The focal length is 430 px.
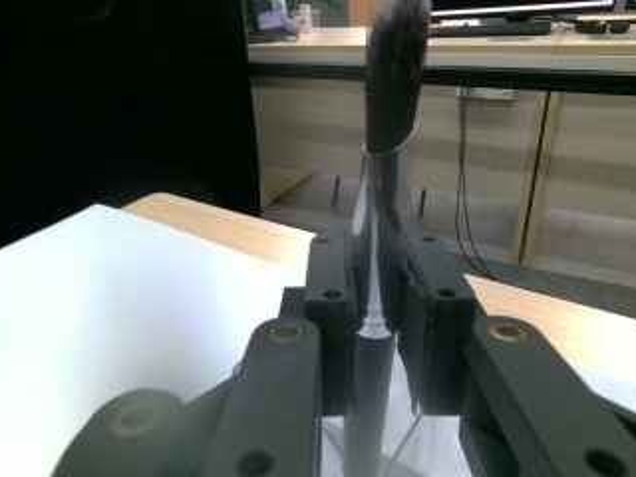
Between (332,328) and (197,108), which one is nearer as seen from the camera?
(332,328)

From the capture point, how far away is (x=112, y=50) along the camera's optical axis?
3.543 feet

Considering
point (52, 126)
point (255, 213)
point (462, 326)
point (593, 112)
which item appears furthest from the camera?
point (255, 213)

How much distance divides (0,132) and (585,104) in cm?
143.4

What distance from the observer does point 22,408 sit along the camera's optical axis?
34.0cm

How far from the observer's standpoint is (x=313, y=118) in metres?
1.646

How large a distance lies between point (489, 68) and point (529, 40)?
0.405m

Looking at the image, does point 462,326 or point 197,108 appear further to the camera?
point 197,108

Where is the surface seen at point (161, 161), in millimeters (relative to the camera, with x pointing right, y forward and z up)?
(-445, 1253, 219)

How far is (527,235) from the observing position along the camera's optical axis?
144.7 centimetres

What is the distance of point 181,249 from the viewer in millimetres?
521

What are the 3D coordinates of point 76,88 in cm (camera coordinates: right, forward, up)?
(-55.6, 101.2, 34.6)

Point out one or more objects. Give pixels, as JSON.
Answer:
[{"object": "brush", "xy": [394, 68]}]

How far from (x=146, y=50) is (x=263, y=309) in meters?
1.030

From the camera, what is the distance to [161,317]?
1.370 feet

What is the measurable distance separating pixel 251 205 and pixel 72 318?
112.5 centimetres

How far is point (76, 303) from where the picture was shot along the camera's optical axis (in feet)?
1.481

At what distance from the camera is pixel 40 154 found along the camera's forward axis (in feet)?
3.190
